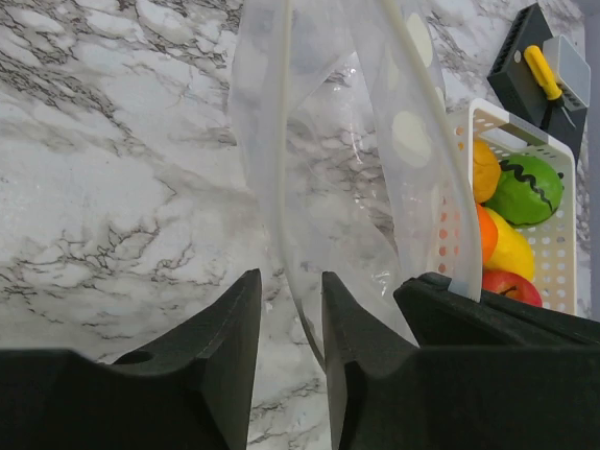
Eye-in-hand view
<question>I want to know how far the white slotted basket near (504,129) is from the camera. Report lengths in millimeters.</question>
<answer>around 390 mm</answer>
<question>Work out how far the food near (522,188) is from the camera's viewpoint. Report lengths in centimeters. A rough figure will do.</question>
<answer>around 42 cm</answer>
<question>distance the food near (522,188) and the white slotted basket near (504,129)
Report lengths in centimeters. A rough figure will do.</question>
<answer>around 7 cm</answer>
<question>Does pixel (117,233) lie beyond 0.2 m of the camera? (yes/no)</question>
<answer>yes</answer>
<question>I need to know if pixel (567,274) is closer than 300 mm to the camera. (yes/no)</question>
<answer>no</answer>
